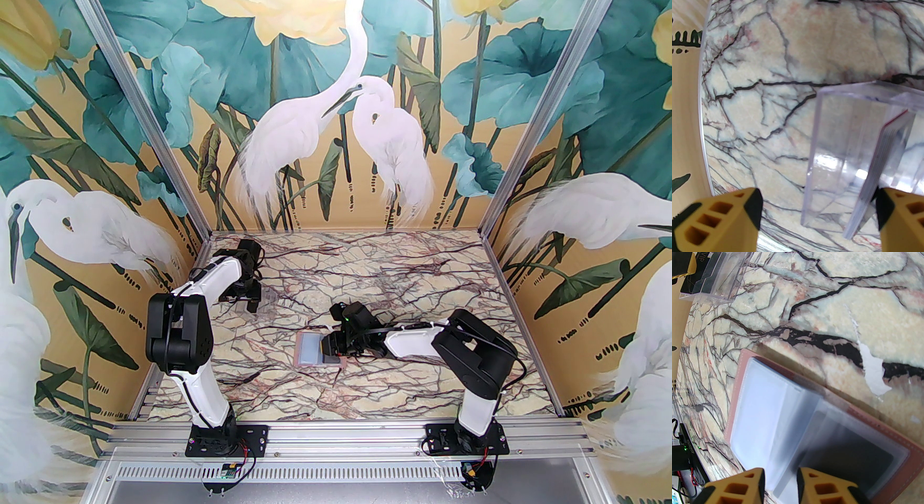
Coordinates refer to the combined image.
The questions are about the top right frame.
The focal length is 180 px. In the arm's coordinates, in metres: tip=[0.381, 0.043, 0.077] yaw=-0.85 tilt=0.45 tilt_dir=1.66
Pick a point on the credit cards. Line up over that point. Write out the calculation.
Credit cards: pixel (881, 152)
Spot straight below the gripper: (838, 145)
Gap right in the image ~ 0.034 m
Gap up in the image ~ 0.030 m (measured in the arm's xy plane; from this camera angle, the point appears below the landing spot)
Image right, in the arm's axes = (cos(yaw), sin(yaw)) = (cos(-0.85), sin(-0.85)) = (0.660, -0.751)
Image up, in the arm's axes = (-sin(yaw), cos(yaw)) = (0.751, 0.660)
Move = gap right * image right + gap up * image up = 0.034 * (0.660, -0.751) + 0.030 * (0.751, 0.660) = (0.045, -0.006) m
Target = tip + move = (0.381, 0.043) + (0.045, -0.006) = (0.426, 0.037) m
Length of the move = sqrt(0.045**2 + (-0.006)**2) = 0.045 m
Lined up already (within 0.02 m)? 0.045 >= 0.02, so no
